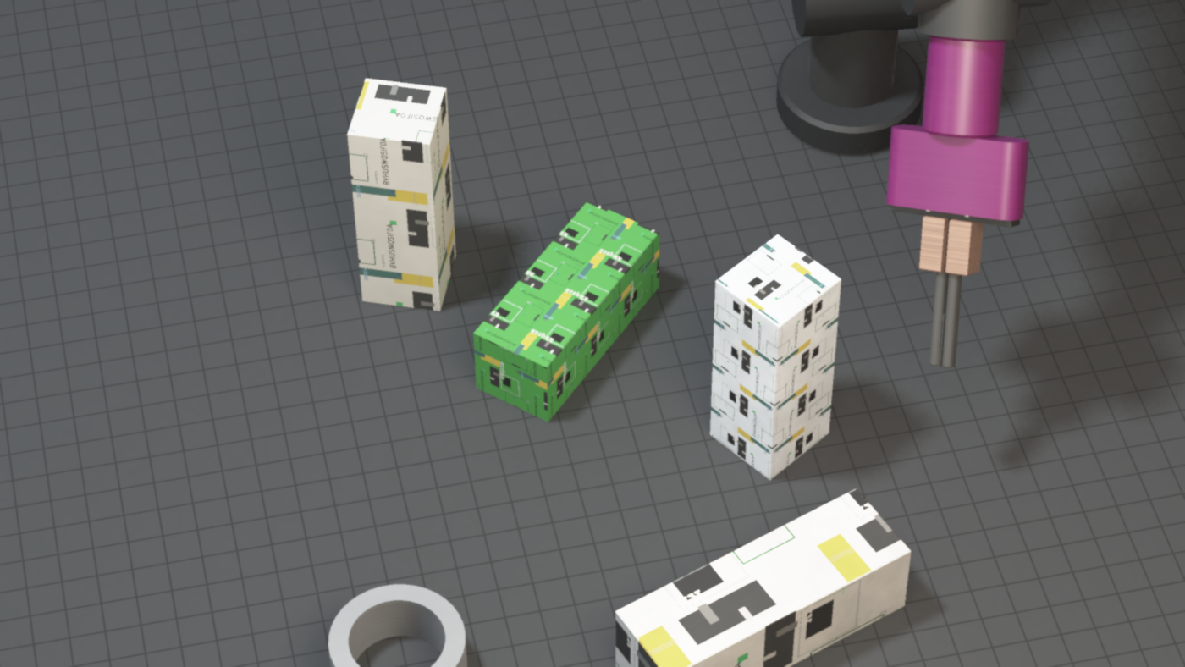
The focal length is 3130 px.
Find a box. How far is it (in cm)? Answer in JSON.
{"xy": [774, 355], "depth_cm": 248.9}
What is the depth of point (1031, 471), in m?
2.609
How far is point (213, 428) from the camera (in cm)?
264.5
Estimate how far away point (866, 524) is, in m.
2.480
